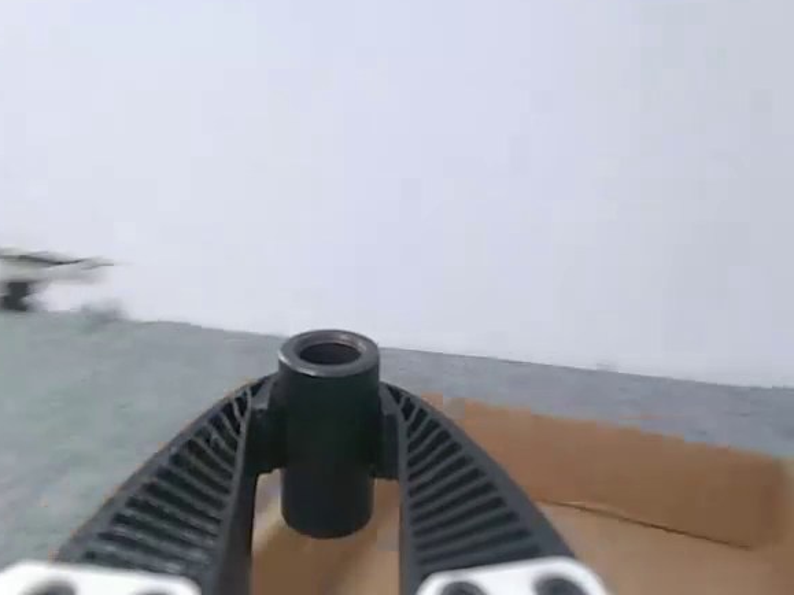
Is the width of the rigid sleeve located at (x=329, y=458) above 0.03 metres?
No
